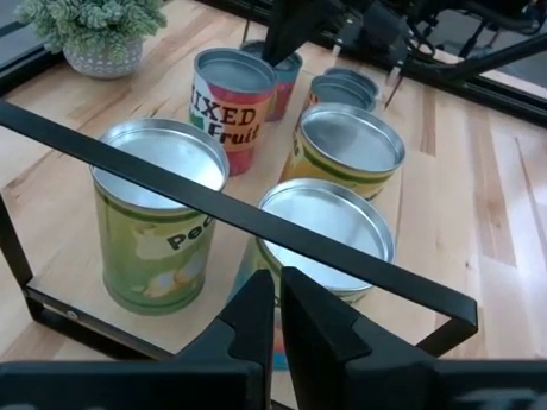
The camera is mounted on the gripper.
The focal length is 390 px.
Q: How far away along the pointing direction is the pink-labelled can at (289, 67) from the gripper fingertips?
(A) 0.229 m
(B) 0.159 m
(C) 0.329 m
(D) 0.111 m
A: (C) 0.329 m
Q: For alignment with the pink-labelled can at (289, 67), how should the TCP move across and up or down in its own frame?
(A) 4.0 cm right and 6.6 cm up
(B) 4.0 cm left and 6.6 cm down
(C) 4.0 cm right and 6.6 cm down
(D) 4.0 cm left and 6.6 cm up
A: (A) 4.0 cm right and 6.6 cm up
